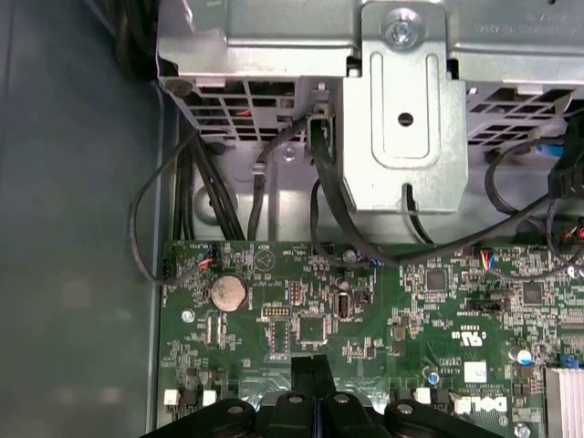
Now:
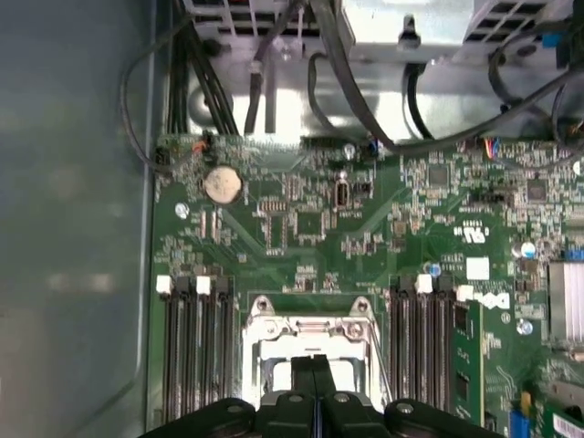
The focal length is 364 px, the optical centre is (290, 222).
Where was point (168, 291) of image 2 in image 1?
[175, 403]
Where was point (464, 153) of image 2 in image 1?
[461, 257]
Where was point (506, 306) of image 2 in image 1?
[504, 409]
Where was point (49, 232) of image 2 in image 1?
[65, 401]
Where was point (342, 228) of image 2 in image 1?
[343, 333]
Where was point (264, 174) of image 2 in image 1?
[267, 280]
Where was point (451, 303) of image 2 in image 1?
[449, 410]
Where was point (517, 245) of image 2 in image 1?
[514, 349]
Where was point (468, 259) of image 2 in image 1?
[466, 363]
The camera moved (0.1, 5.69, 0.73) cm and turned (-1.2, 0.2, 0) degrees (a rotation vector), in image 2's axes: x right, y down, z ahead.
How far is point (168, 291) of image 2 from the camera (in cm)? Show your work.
Same point in image 1: (175, 403)
Lens distortion: small
Without the rotation = (175, 403) rotated by (1.2, -0.2, 0) degrees = (175, 394)
Disparity in y = 394 - 291 = 103 px
Pixels from centre = 394 - 222 = 172 px
Depth = (focal length × move down - pixels from centre × move ahead) / disparity = (364 × 5.69 - 172 × 0.73) / 103 = (2071.16 - 125.56) / 103 = 1945.6 / 103 = 18.9 cm
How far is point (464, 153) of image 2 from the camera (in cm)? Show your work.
Same point in image 1: (461, 257)
Lens distortion: small
Without the rotation = (461, 257) rotated by (1.2, -0.2, 0) degrees = (459, 249)
Disparity in y = 249 - 153 = 96 px
Pixels from centre = 249 - 222 = 27 px
Depth = (focal length × move down - pixels from centre × move ahead) / disparity = (364 × 5.69 - 27 × 0.73) / 96 = (2071.16 - 19.71) / 96 = 2051.45 / 96 = 21.4 cm
